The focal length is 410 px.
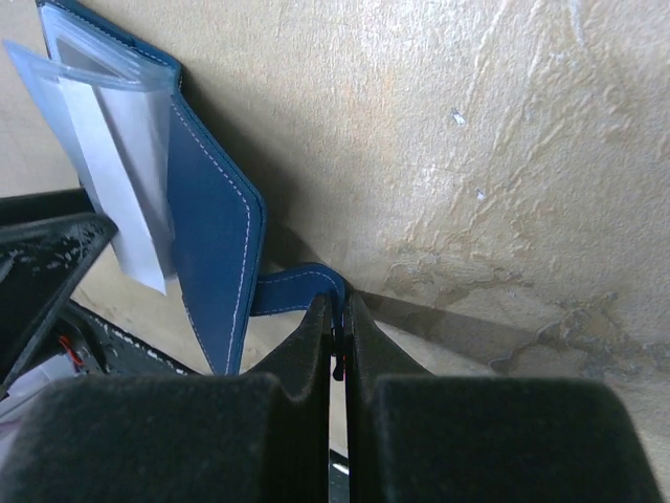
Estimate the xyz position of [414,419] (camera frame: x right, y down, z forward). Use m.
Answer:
(0.006, 0.013, 0.032)

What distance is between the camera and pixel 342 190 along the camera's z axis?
12.9 centimetres

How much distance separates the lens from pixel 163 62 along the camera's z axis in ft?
0.473

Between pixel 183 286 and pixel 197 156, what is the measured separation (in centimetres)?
7.6

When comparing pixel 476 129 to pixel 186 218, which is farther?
pixel 186 218

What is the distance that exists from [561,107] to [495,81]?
0.049 feet

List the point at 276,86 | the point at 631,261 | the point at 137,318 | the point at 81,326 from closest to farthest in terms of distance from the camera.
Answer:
the point at 631,261
the point at 276,86
the point at 137,318
the point at 81,326

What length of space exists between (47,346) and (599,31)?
1.704 ft

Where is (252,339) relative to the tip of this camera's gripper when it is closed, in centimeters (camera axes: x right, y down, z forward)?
(-4.5, 2.7, 6.4)

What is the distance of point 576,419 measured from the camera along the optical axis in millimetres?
32

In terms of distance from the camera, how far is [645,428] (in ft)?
0.353

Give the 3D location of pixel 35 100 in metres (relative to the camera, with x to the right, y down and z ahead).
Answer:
(-0.112, -0.057, 0.148)

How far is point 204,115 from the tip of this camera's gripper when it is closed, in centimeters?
8.4

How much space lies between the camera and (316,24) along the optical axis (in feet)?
0.351

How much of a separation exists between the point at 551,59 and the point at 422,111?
3.0 cm

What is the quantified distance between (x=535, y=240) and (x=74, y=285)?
17.5 cm

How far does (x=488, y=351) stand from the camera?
0.127m

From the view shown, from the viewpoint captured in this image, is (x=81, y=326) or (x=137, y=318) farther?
(x=81, y=326)

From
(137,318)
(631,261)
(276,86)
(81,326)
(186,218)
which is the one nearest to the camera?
(631,261)

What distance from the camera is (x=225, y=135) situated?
0.489 feet

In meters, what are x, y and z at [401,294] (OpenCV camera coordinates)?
(0.020, 0.013, 0.137)

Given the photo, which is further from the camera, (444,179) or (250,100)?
(250,100)

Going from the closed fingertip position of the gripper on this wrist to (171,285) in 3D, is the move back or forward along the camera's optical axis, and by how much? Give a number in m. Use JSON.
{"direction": "forward", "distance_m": 0.092}

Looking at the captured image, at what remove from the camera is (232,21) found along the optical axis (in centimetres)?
12.2

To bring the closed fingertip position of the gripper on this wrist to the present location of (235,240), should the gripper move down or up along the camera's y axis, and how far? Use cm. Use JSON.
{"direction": "up", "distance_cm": 2.1}

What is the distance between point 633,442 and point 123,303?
0.338 m

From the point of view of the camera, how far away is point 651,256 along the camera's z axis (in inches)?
3.44
